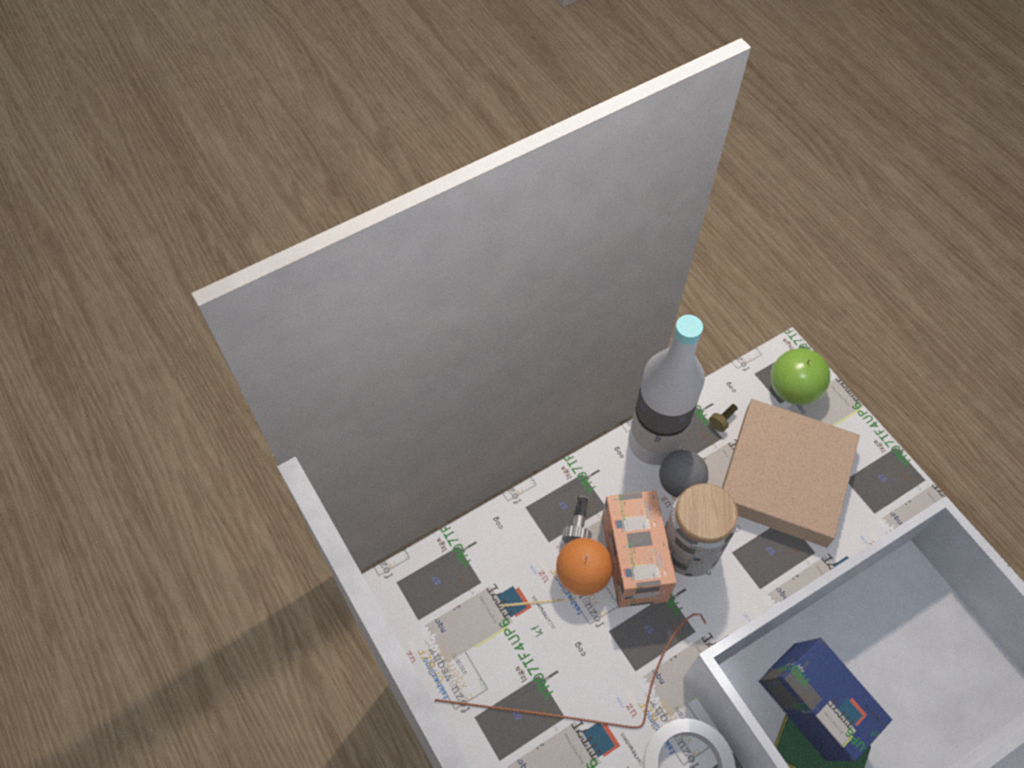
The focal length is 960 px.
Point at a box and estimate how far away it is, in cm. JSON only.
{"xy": [790, 472], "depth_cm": 129.7}
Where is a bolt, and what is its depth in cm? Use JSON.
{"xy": [722, 418], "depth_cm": 134.6}
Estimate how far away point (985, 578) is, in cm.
117.9
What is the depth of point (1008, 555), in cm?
193.9
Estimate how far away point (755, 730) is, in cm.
105.4
